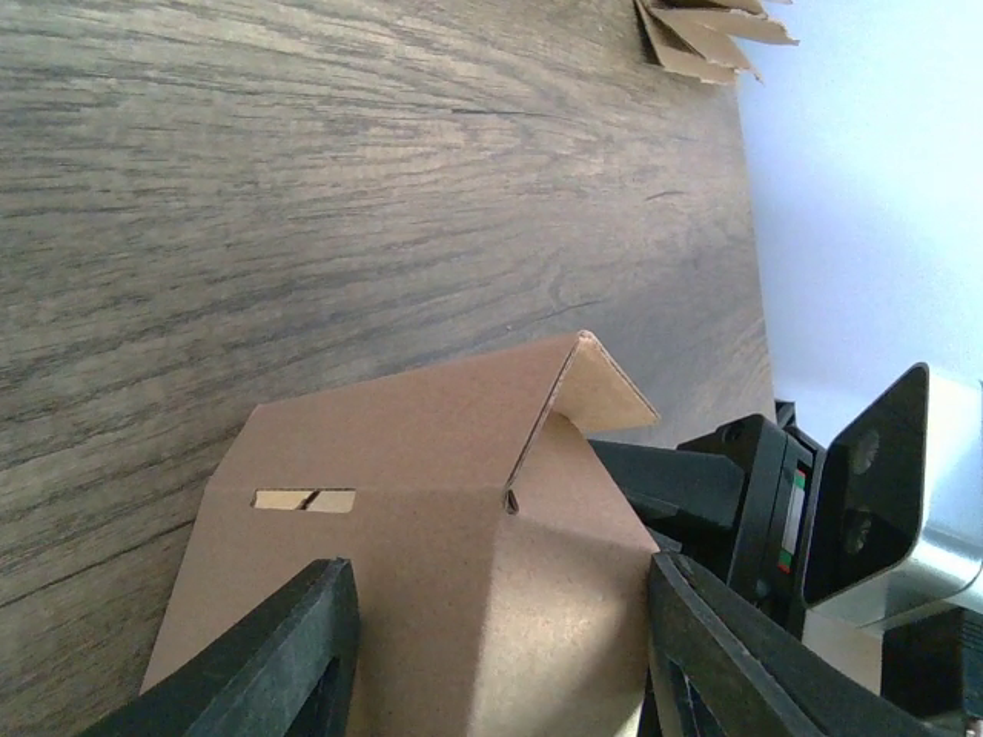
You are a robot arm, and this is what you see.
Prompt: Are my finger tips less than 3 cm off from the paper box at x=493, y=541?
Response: Yes.

